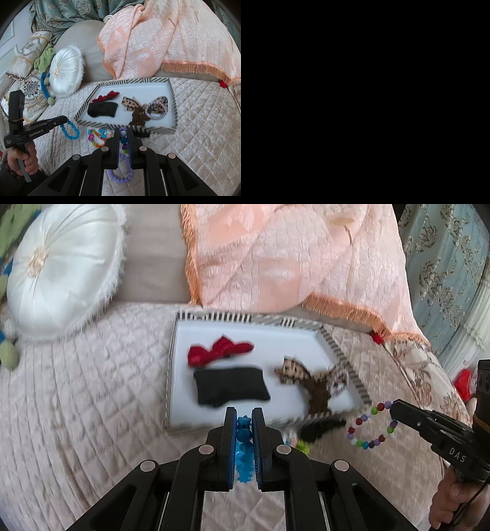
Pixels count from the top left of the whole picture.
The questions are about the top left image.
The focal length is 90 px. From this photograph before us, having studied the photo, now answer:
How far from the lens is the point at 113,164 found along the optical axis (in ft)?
0.203

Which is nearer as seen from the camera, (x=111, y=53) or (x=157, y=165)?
(x=157, y=165)

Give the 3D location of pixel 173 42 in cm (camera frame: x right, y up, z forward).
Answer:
(22.1, 27.3, 27.2)

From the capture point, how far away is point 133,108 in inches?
11.65

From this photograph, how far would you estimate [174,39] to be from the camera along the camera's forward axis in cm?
26.4

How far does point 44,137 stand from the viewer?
32.7cm

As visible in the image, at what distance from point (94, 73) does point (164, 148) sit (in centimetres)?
61.4

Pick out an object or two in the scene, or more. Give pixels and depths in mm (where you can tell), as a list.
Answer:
- colourful bead bracelet (98, 138)
- striped tray (173, 96): 258 mm
- purple bead bracelet (120, 176)
- brown scrunchie (138, 117): 249 mm
- lilac hair tie (156, 111)
- leopard bow (131, 102): 289 mm

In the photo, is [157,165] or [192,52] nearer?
[157,165]

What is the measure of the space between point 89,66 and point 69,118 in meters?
0.383

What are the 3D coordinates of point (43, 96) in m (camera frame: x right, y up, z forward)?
(-0.633, 0.084, 0.556)

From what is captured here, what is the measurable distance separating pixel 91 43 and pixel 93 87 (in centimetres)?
29.6

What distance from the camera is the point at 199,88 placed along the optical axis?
0.281 meters

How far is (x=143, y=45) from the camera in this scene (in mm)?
347

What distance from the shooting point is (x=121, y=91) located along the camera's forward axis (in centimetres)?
40.5

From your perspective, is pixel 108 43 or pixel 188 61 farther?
pixel 108 43

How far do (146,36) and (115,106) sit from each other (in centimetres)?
35.2

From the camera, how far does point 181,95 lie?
0.952 feet
